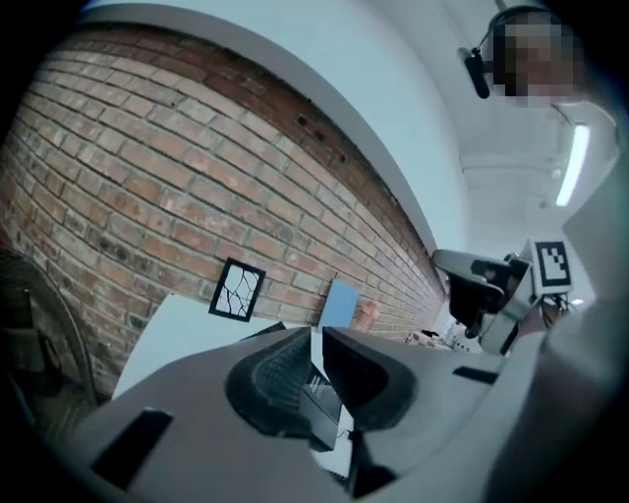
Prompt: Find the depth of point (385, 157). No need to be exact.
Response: 45 cm or so.

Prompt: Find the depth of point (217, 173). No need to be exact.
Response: 30 cm or so.

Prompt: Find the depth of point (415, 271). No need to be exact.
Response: 98 cm or so.

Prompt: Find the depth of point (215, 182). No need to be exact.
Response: 31 cm or so.

